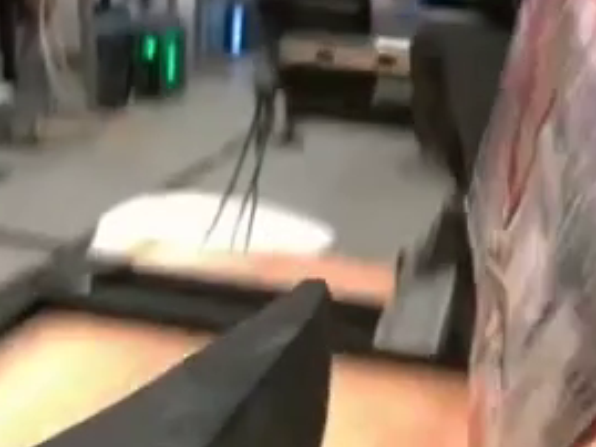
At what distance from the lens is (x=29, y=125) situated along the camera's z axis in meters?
4.234

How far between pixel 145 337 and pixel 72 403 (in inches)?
3.62

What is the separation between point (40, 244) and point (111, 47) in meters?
2.266

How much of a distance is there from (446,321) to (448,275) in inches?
2.83

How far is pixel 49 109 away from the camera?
180.30 inches

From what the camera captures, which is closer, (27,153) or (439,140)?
(439,140)

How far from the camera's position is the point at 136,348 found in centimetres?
59.3

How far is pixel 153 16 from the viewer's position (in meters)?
4.996

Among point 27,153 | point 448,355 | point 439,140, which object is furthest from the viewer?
point 27,153

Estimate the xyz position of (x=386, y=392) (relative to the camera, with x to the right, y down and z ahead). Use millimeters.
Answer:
(67, 126, 536)

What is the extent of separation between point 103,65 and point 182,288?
4.425m

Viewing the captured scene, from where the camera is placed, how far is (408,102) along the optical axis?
8.90 inches

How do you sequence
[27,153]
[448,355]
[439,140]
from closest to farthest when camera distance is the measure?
[439,140] → [448,355] → [27,153]

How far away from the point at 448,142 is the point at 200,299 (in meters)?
0.456

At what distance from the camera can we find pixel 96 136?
14.200 feet

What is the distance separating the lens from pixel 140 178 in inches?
143.73

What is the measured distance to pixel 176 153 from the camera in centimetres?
405.7

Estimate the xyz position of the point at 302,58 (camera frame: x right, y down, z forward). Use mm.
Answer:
(2, -51, 225)

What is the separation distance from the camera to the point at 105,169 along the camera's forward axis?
12.402 ft

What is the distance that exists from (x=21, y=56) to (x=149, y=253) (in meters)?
4.317

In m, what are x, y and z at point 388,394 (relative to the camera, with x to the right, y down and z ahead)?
(0.069, 0.127, 0.533)

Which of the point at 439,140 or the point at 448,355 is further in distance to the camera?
the point at 448,355

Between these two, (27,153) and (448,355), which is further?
(27,153)
